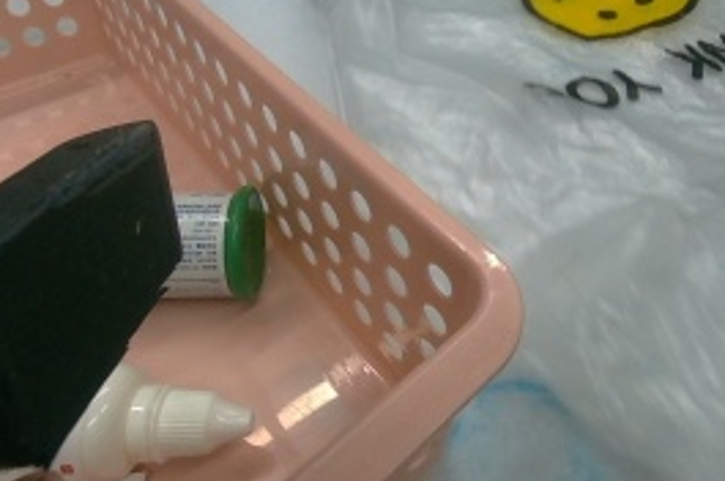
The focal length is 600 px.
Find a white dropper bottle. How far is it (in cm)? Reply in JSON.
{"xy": [154, 424], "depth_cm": 15.5}
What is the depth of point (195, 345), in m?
0.20
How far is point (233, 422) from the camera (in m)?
0.16
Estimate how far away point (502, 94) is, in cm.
30.0
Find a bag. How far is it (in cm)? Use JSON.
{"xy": [685, 124], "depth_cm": 28.9}
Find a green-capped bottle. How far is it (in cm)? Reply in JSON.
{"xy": [225, 247], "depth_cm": 18.4}
